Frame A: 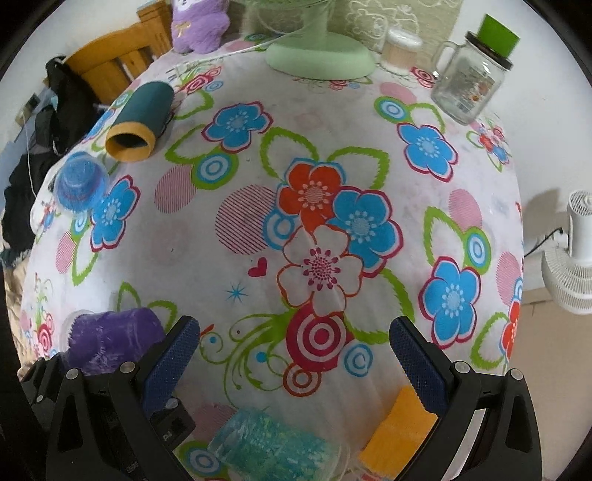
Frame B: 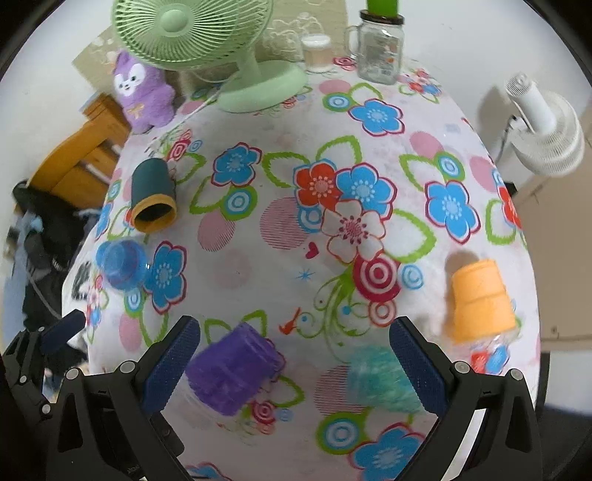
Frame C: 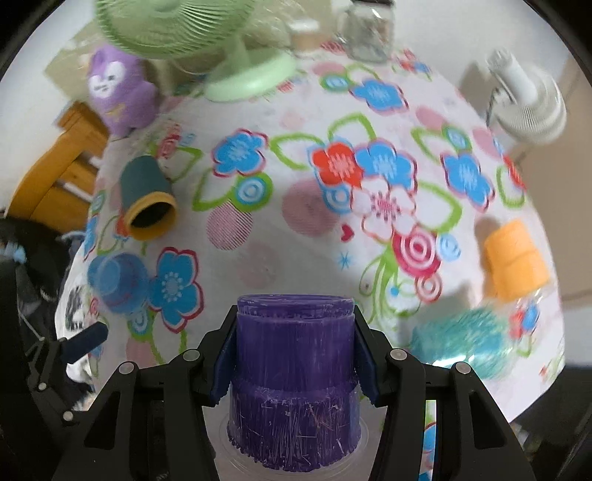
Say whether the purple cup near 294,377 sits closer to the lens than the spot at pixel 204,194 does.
yes
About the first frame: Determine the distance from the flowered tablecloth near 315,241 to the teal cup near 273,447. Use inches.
6.2
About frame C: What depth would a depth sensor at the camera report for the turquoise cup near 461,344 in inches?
4.8
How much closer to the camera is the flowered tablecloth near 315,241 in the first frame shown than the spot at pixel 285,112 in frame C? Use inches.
3.3
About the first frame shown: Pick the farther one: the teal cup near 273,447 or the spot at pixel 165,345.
teal cup near 273,447
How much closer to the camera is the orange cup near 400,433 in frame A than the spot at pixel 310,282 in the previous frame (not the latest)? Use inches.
4.8
